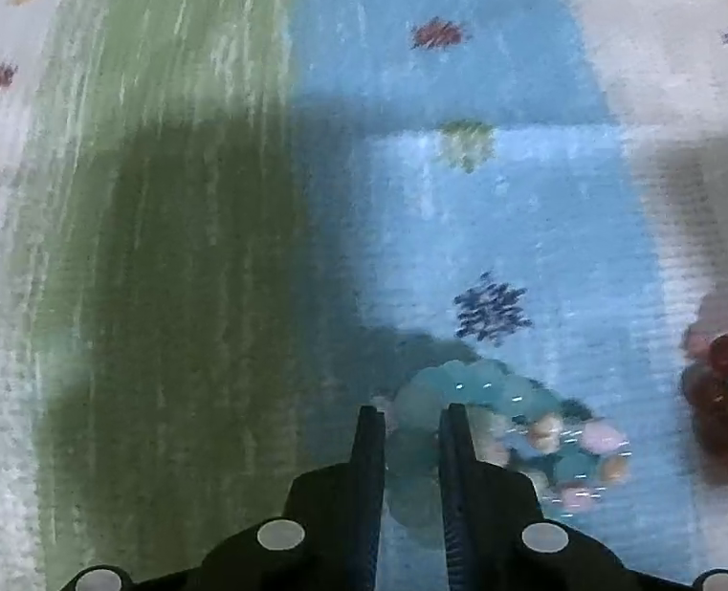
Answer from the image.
How far do you reckon pixel (x=464, y=439) is from pixel (x=214, y=218)? Use cm. Roughly is fine. 11 centimetres
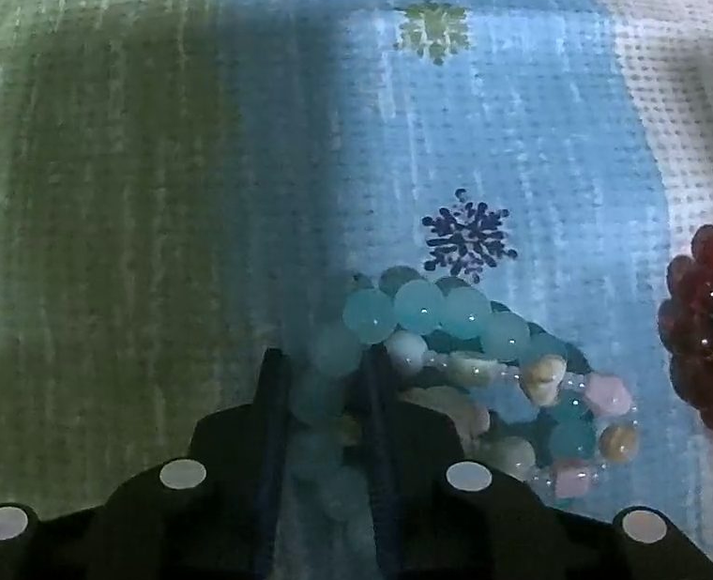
How far do you reckon pixel (x=506, y=243) is from pixel (x=618, y=431)? Use cm. Roughly is fine. 5 centimetres
